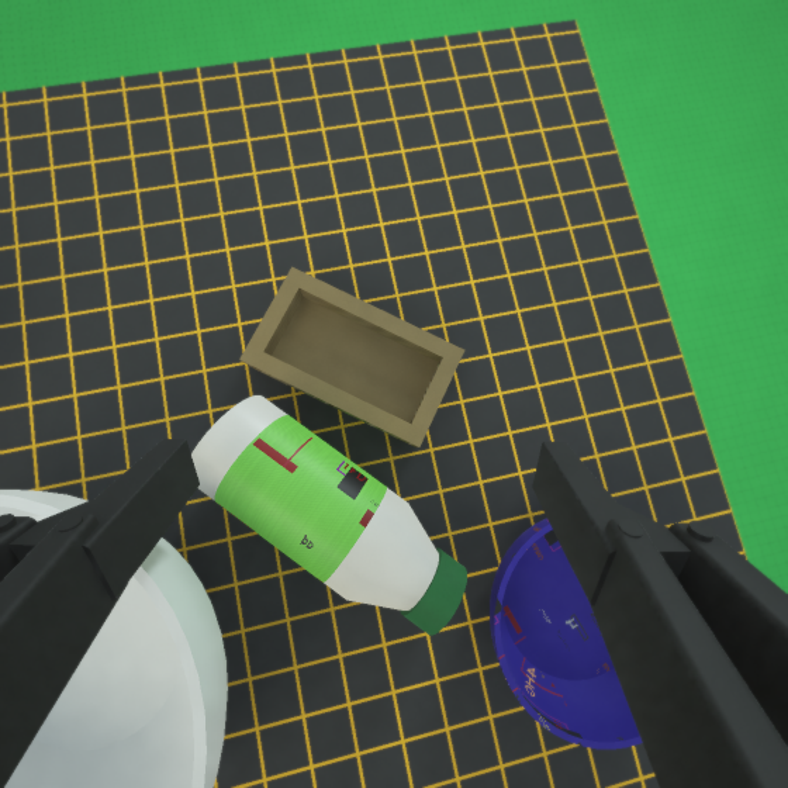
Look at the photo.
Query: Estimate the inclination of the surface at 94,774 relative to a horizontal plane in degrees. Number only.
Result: 40
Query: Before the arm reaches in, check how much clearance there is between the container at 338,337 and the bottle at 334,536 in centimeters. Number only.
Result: 1.1
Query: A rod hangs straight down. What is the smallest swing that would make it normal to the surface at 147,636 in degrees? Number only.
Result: 0
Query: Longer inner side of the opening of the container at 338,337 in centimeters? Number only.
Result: 7.6
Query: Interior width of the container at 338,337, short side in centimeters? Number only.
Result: 3.5
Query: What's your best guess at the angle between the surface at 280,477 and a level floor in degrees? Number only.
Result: 11
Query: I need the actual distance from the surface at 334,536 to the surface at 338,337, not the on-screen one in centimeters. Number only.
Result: 9.4
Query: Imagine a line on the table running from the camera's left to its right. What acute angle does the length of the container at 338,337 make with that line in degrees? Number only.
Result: 26
